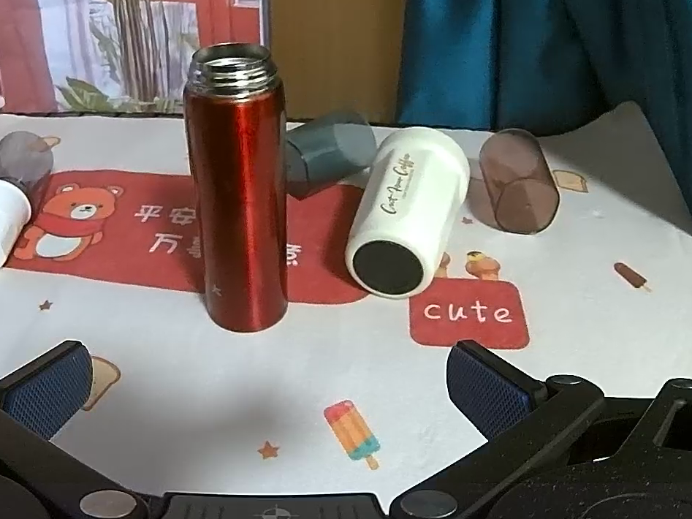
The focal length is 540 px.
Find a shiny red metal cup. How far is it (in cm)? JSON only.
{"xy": [236, 119], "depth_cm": 29.5}
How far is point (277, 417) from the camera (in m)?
0.326
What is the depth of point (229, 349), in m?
0.376
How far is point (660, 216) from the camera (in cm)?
47.7
